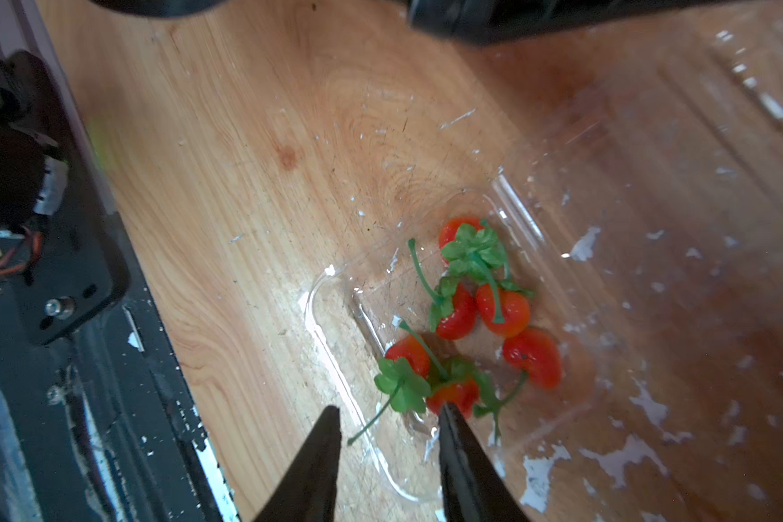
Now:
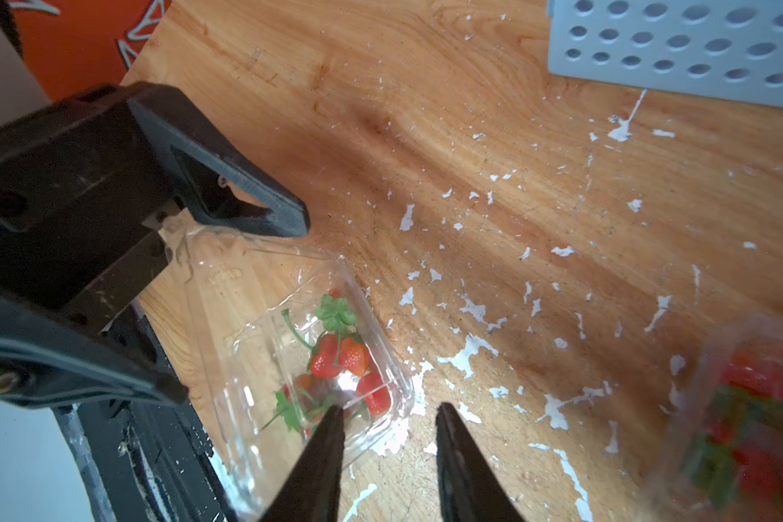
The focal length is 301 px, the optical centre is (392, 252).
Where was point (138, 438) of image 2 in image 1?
[82, 386]
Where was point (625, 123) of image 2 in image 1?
out of view
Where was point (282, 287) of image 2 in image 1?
[359, 262]
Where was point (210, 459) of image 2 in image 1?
[200, 453]
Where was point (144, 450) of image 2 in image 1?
[92, 406]
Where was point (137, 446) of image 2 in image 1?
[80, 396]
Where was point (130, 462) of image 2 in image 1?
[67, 420]
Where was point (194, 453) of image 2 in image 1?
[173, 437]
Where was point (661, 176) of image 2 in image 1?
out of view
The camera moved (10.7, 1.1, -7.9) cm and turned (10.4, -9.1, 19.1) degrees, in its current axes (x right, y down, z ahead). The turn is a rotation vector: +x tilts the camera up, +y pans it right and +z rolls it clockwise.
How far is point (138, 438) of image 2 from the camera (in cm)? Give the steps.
Same point in image 1: (82, 386)
Lens distortion: small, but non-square pixels can throw off triangulation
Depth by eye ≈ 27.0 cm
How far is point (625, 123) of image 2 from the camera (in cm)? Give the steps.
Same point in image 1: out of view, so can't triangulate
Depth by eye ≈ 18.2 cm
